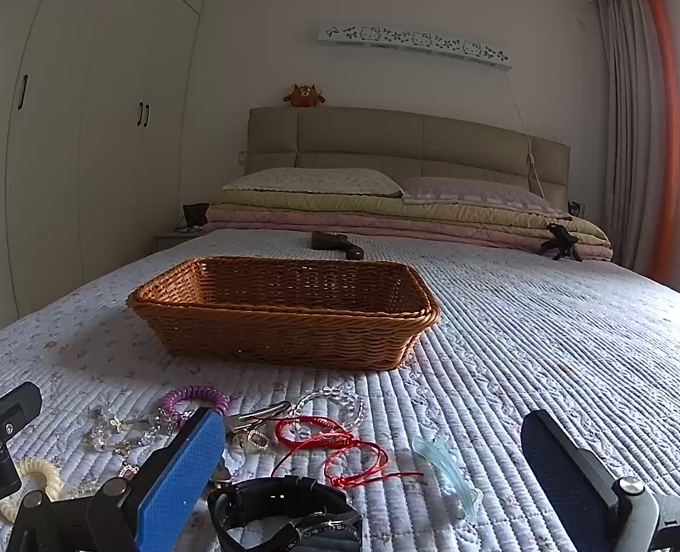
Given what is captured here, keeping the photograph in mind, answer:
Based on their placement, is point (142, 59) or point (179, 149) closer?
point (142, 59)

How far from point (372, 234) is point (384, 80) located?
115.4 centimetres

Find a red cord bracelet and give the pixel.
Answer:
(337, 447)

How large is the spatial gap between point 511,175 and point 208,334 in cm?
194.4

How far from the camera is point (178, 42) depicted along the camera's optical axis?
64.25 inches

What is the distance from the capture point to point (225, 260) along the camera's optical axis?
44.4cm

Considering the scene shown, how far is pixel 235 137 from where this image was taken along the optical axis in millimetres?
1964

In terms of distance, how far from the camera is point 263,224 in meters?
1.285

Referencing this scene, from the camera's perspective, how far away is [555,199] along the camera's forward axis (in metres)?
1.778

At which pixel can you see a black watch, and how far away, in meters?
(297, 535), 0.102 meters

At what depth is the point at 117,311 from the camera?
41.2 cm

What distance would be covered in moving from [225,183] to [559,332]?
202.5cm

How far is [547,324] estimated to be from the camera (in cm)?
43.9

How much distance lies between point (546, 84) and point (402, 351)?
232.6 cm

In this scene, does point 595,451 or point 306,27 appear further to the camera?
point 306,27

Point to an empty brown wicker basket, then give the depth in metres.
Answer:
(286, 310), 0.270 metres

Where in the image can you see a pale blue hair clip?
[451, 472]

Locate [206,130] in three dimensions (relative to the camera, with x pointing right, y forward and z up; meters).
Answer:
(-0.850, 1.958, 0.921)

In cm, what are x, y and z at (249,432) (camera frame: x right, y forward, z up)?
(-6.3, 21.3, -10.2)

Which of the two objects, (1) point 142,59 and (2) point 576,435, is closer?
(2) point 576,435

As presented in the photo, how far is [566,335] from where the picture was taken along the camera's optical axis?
39.8 cm
